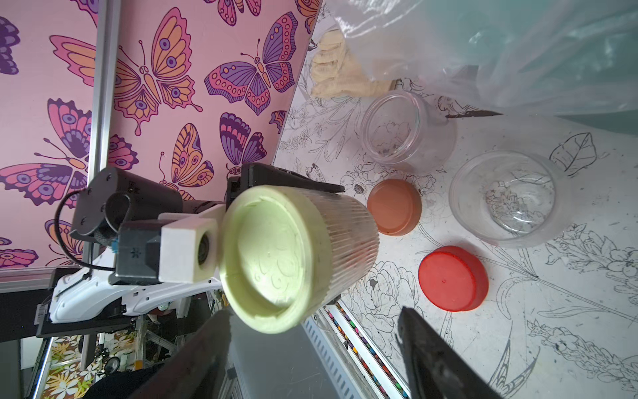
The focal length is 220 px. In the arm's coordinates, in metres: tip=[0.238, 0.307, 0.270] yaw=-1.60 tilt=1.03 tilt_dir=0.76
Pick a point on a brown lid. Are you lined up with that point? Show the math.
Brown lid: pixel (393, 200)
Where the gripper would land if lowered straight down: (486, 273)
Offset right in the image ≈ -0.104 m
Offset up in the image ≈ 0.091 m
Image right, in the arm's axes = (cos(yaw), sin(yaw)) = (cos(-1.60), sin(-1.60)) = (-0.029, -1.000)
Image up, in the arm's axes = (-sin(yaw), cos(yaw)) = (1.000, -0.029)
Move = offset right * image right + offset up * image up = -0.104 * (-0.029, -1.000) + 0.091 * (1.000, -0.029) = (0.094, 0.101) m
Target = tip + move = (0.238, 0.307) + (0.094, 0.101) = (0.332, 0.408) m
Distance to move = sqrt(0.094^2 + 0.101^2) = 0.138 m
Lined up (within 0.02 m)? 0.138 >= 0.02, so no
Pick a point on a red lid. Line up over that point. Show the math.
Red lid: pixel (453, 276)
Where the gripper would land if lowered straight down: (486, 273)
Offset right in the image ≈ -0.027 m
Offset up in the image ≈ -0.004 m
Image right, in the arm's axes = (cos(yaw), sin(yaw)) = (cos(-1.60), sin(-1.60)) = (-0.029, -1.000)
Image up, in the arm's axes = (-sin(yaw), cos(yaw)) = (1.000, -0.029)
Move = offset right * image right + offset up * image up = -0.027 * (-0.029, -1.000) + (-0.004) * (1.000, -0.029) = (-0.003, 0.027) m
Target = tip + move = (0.238, 0.307) + (-0.003, 0.027) = (0.235, 0.334) m
Distance to move = sqrt((-0.003)^2 + 0.027^2) = 0.027 m
Lined up to begin with (within 0.02 m)? 0.027 >= 0.02, so no
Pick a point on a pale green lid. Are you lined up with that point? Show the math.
Pale green lid: pixel (275, 266)
Where the gripper would land if lowered straight down: (486, 273)
Offset right in the image ≈ -0.037 m
Offset up in the image ≈ 0.019 m
Image right, in the arm's axes = (cos(yaw), sin(yaw)) = (cos(-1.60), sin(-1.60)) = (-0.029, -1.000)
Image up, in the arm's axes = (-sin(yaw), cos(yaw)) = (1.000, -0.029)
Move = offset right * image right + offset up * image up = -0.037 * (-0.029, -1.000) + 0.019 * (1.000, -0.029) = (0.020, 0.036) m
Target = tip + move = (0.238, 0.307) + (0.020, 0.036) = (0.258, 0.343) m
Distance to move = sqrt(0.020^2 + 0.036^2) = 0.041 m
Lined up (within 0.02 m)? 0.041 >= 0.02, so no
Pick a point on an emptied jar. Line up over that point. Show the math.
Emptied jar: pixel (408, 135)
Where the gripper would land if lowered straight down: (486, 273)
Offset right in the image ≈ -0.033 m
Offset up in the image ≈ 0.141 m
Image right, in the arm's axes = (cos(yaw), sin(yaw)) = (cos(-1.60), sin(-1.60)) = (-0.029, -1.000)
Image up, in the arm's axes = (-sin(yaw), cos(yaw)) = (1.000, -0.029)
Move = offset right * image right + offset up * image up = -0.033 * (-0.029, -1.000) + 0.141 * (1.000, -0.029) = (0.142, 0.029) m
Target = tip + move = (0.238, 0.307) + (0.142, 0.029) = (0.380, 0.336) m
Distance to move = sqrt(0.142^2 + 0.029^2) = 0.145 m
Lined up to begin with (within 0.02 m)? 0.145 >= 0.02, so no
